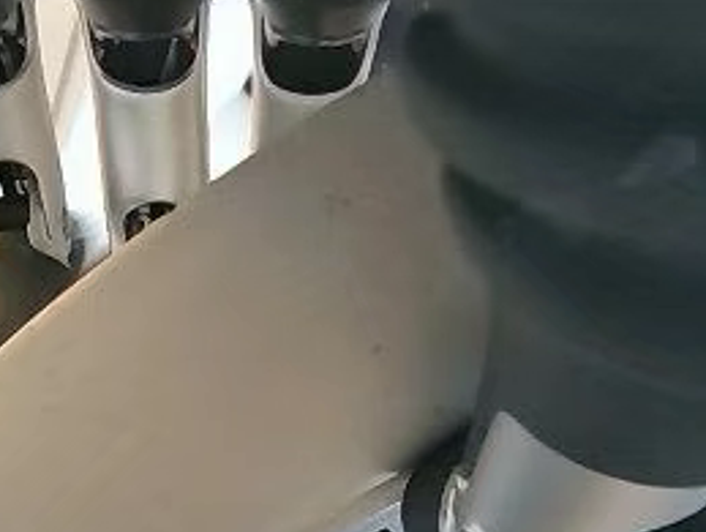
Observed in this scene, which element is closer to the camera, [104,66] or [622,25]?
[622,25]

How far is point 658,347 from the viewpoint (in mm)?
71

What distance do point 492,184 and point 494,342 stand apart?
0.020 m

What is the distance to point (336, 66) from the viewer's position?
0.415 ft

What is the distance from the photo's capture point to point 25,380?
123 mm

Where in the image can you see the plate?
(175, 437)

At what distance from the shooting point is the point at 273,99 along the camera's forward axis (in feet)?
0.427

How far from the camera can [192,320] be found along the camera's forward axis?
11.9 cm

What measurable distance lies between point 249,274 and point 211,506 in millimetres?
36

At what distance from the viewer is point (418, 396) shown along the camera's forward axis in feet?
0.398

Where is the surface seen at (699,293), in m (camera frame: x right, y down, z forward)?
(0.024, 0.003, 0.068)

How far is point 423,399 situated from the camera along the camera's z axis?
122 millimetres

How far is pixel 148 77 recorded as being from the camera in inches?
4.75

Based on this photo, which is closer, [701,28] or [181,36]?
[701,28]

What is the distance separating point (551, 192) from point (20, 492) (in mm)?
96

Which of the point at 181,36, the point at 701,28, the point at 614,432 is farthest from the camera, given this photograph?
the point at 181,36

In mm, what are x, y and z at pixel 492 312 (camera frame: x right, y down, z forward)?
(12, 5, 83)

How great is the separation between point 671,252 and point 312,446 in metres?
0.067
